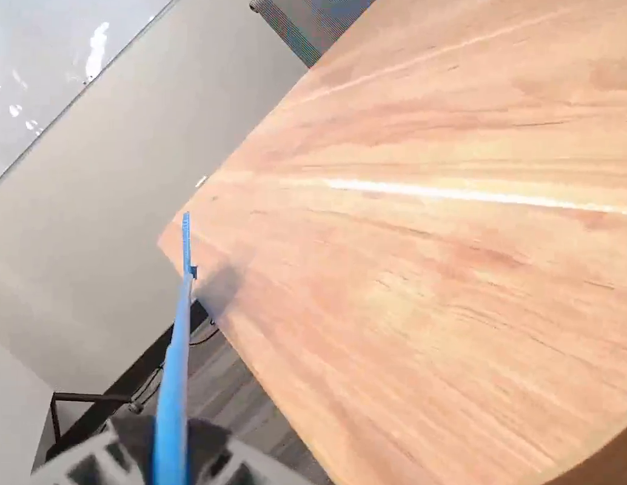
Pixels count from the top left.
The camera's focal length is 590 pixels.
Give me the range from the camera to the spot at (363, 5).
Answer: 138 centimeters
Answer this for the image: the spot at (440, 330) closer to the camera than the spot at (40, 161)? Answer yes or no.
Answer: Yes
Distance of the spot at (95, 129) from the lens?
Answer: 266 centimeters
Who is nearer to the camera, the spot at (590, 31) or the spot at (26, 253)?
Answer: The spot at (590, 31)
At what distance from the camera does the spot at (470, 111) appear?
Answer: 41 centimeters
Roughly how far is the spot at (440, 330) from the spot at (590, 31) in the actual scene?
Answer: 22 centimeters
